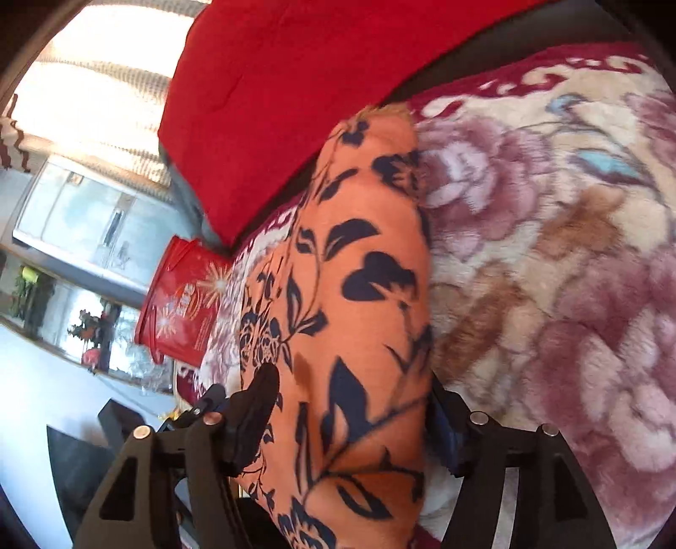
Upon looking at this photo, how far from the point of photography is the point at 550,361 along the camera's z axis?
8.1 centimetres

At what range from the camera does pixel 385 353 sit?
0.088m

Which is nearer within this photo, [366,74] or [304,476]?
[304,476]

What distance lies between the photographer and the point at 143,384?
1.056 metres

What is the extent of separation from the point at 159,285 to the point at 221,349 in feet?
0.903

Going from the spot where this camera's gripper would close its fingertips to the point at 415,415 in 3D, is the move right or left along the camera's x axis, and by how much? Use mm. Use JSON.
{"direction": "right", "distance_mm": 25}

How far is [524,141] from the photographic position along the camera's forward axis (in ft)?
0.379

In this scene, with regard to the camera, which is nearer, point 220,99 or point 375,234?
point 375,234

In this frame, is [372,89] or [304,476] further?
[372,89]

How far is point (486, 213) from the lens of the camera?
12.7 centimetres

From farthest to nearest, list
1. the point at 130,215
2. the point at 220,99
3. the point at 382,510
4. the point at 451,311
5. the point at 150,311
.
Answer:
the point at 130,215 → the point at 150,311 → the point at 220,99 → the point at 451,311 → the point at 382,510

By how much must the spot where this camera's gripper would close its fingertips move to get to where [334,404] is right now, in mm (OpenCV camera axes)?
(-4, 2, -43)

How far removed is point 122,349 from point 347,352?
5.407 feet

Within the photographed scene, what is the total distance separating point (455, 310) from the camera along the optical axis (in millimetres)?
125

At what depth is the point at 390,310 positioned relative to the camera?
9.4 centimetres

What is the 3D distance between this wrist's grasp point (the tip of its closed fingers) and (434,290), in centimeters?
6.5

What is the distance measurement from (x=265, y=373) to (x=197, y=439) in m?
0.043

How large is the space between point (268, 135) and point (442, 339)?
464 millimetres

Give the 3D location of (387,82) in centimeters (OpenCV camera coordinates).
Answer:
(6.0, -28.4, 25.4)

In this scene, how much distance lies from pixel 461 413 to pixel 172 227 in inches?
56.75

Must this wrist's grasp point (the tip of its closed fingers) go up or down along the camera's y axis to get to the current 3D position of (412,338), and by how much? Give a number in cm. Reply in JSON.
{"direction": "up", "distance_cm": 2.1}

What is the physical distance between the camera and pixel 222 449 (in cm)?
6.4

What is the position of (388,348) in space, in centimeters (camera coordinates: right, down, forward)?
(1.6, 1.8, 8.9)

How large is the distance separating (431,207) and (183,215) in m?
1.277

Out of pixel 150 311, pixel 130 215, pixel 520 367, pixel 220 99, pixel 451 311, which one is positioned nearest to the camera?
pixel 520 367

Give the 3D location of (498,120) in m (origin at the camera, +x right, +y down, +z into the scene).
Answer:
(0.119, -0.134, 0.135)

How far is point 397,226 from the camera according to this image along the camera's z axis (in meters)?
0.108
